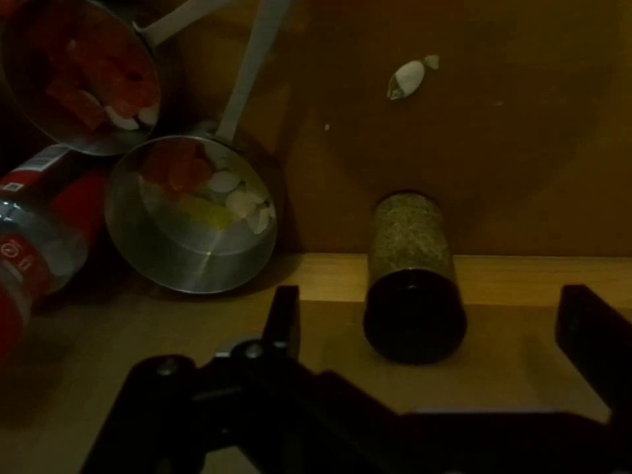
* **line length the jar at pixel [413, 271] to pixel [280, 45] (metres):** 0.13
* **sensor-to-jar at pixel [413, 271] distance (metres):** 0.22
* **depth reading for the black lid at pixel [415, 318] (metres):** 0.22
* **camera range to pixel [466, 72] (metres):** 0.24
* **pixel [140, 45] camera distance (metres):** 0.22
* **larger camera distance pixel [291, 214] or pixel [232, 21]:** pixel [291, 214]
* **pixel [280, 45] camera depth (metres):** 0.24
